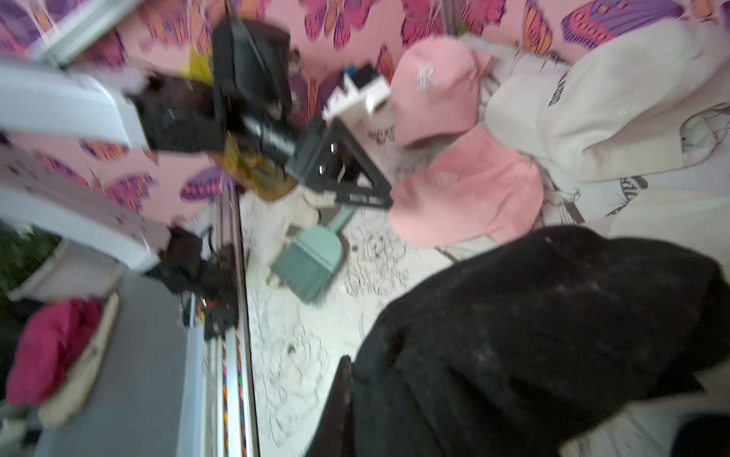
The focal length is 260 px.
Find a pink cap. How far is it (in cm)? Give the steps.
Position in the image: (434, 84)
Edge pixels: (426, 137), (447, 37)
Size in the image = √((447 - 426)² + (137 - 37)²) = 102 px
Real size ≈ 19.8 cm
Depth = focal length · real size / size in the image = 260 · 19.8 / 102 = 50.5 cm
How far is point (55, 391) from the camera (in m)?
0.556
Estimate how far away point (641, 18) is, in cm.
36.2
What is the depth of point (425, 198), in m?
0.383
